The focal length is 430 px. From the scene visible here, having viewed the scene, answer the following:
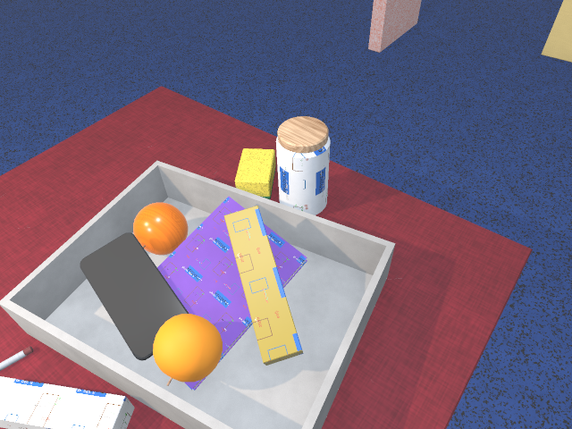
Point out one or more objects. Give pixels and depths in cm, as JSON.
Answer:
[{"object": "sponge", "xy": [256, 172], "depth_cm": 72.6}, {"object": "phone", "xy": [131, 291], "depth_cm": 54.1}, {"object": "jar", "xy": [303, 164], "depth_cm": 61.7}, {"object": "box", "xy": [263, 287], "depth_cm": 51.2}]

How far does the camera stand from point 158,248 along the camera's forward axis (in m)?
0.616

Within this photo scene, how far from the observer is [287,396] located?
50.5 cm

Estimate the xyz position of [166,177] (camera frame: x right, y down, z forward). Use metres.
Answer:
(-0.195, -0.061, 0.705)

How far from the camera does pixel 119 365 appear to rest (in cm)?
46.1

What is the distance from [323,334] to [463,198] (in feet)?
4.479

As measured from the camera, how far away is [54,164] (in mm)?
824

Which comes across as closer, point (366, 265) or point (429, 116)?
point (366, 265)

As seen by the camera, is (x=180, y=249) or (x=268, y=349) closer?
(x=268, y=349)

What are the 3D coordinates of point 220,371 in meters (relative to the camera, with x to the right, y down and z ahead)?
(-0.081, 0.192, 0.528)

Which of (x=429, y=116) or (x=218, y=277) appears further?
(x=429, y=116)

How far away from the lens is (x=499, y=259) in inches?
25.00

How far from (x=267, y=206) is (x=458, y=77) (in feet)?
7.045

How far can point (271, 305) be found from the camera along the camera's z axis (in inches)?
19.79

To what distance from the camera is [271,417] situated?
489mm

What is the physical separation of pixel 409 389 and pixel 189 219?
0.414 m

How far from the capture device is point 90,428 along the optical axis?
455mm

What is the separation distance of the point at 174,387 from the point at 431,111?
1.998 meters
